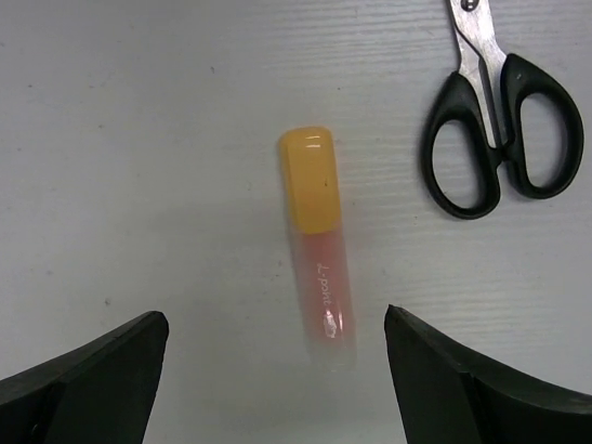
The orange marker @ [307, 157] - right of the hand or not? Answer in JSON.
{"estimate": true}
